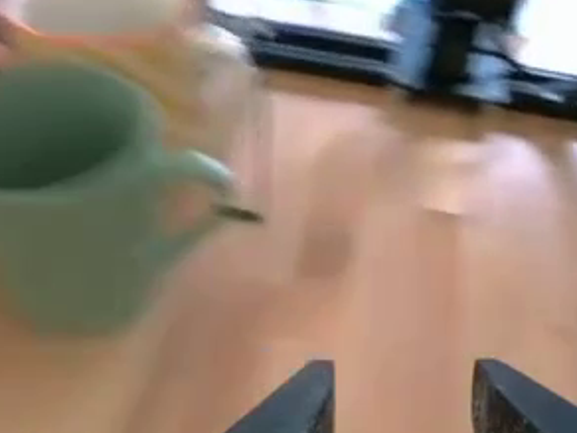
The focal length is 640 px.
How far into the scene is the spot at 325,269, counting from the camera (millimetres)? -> 541 millimetres
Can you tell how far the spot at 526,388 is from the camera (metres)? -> 0.089 metres
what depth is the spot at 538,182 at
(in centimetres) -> 63.9 centimetres
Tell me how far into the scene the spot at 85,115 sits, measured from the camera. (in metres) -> 0.294 metres
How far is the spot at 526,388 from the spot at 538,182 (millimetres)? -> 596 millimetres
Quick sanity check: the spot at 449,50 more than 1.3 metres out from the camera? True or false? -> False
